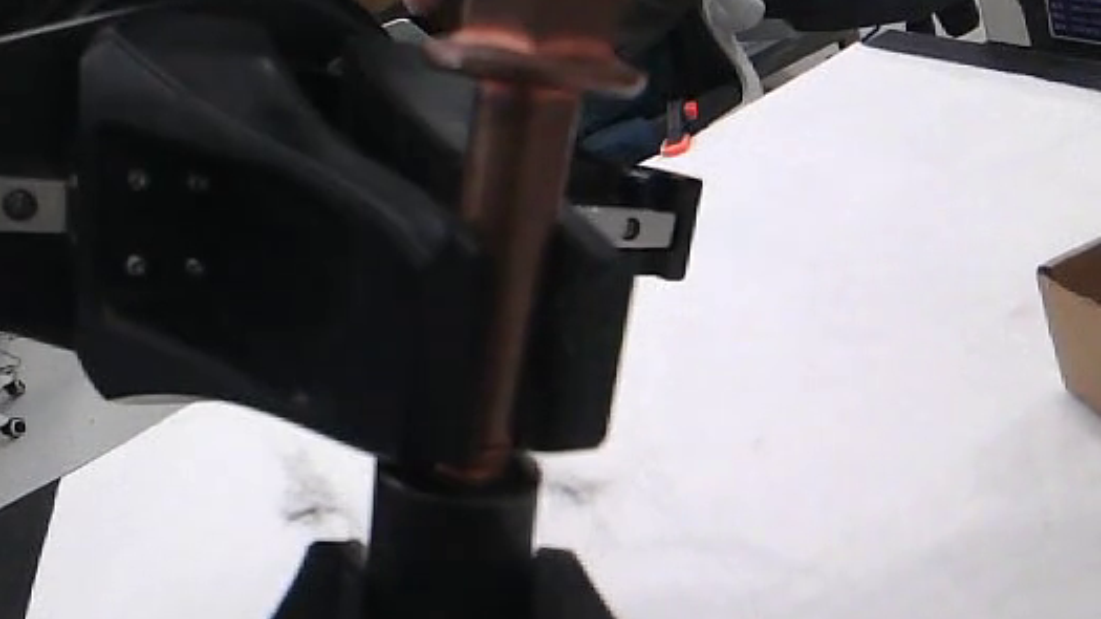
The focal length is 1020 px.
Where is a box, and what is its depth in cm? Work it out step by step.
Pixel: (1070, 278)
Edges: (1069, 252), (1069, 389)
Apparent span = 389 - 252 = 137 px
Physical span ≈ 4.5 cm
Distance from the camera = focal length × physical span / apparent span = 1020 × 4.5 / 137 = 33.5 cm
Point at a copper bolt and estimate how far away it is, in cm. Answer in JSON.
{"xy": [535, 36], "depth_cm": 8.5}
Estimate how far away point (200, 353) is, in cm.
12.3
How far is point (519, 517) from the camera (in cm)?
10.1
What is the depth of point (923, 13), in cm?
151.9
